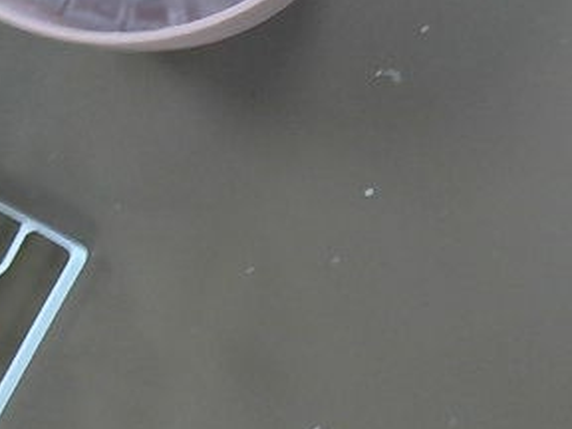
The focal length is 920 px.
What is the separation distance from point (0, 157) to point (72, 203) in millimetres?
40

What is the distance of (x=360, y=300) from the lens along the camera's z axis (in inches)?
16.03

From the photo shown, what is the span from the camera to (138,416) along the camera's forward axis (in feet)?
1.368

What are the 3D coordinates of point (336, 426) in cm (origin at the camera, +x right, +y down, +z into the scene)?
(2.2, 9.3, 40.3)

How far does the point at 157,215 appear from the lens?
1.396 feet

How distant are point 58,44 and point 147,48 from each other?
3.85 inches

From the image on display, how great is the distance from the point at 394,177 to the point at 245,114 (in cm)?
7.4

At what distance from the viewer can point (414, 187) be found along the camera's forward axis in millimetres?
409

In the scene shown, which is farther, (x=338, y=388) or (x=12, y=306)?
(x=12, y=306)

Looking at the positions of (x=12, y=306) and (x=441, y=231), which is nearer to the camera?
(x=441, y=231)

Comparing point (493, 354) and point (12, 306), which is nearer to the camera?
point (493, 354)

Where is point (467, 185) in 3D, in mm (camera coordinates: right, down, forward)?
(81, -13, 405)

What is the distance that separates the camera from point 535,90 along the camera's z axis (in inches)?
15.94

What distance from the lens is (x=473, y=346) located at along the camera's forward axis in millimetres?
397

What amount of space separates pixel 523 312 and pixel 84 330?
0.196m

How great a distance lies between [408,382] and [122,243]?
0.469 ft

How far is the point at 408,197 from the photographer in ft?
1.341

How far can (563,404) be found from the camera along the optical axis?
389 millimetres

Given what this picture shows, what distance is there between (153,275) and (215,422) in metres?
0.071

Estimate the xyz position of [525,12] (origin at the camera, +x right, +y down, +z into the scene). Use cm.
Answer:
(10.7, -9.0, 40.9)

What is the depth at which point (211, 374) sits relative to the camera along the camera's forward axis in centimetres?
41.4
